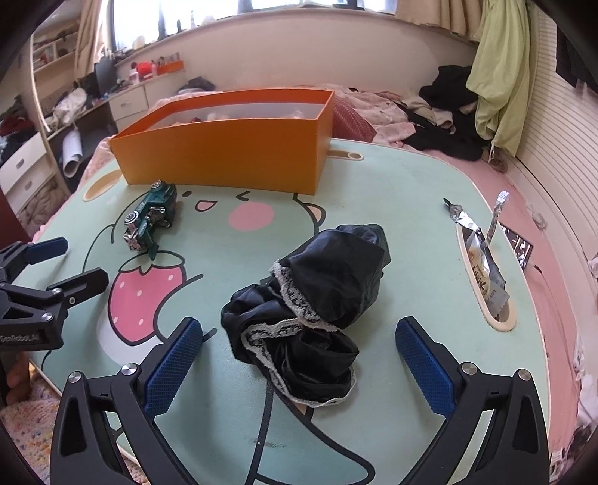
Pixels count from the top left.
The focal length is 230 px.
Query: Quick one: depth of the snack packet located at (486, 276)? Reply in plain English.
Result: The z-distance from the camera to the snack packet located at (486, 276) is 123 millimeters.
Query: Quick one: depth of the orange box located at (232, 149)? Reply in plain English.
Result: The z-distance from the camera to the orange box located at (232, 149) is 167 millimeters.
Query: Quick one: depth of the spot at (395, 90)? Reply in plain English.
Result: The z-distance from the camera to the spot at (395, 90) is 1000 millimeters.
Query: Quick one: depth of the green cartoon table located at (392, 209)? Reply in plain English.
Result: The z-distance from the camera to the green cartoon table located at (392, 209) is 183 millimeters.
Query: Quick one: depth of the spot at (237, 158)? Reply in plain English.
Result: The z-distance from the camera to the spot at (237, 158) is 174 millimeters.
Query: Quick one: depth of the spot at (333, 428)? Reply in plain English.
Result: The z-distance from the camera to the spot at (333, 428) is 82 millimeters.
